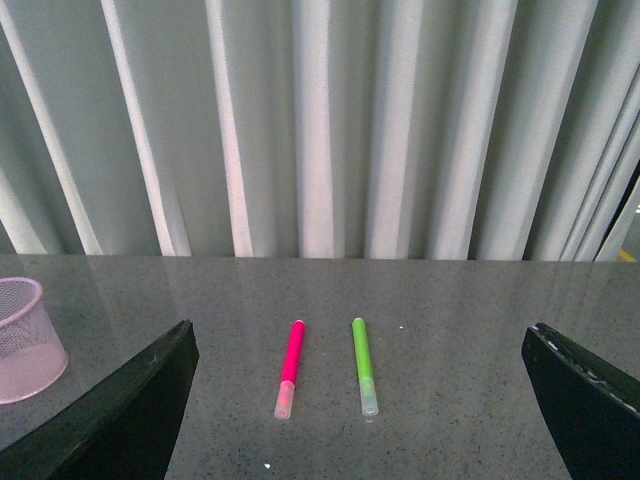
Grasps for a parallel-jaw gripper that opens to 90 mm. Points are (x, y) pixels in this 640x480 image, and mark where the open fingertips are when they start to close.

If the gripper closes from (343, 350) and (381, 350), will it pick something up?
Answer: Yes

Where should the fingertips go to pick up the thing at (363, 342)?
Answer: [[346, 362], [380, 362]]

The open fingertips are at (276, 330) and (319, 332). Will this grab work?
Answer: No

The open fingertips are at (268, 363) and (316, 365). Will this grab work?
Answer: Yes

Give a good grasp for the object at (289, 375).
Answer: [[276, 364], [308, 366]]

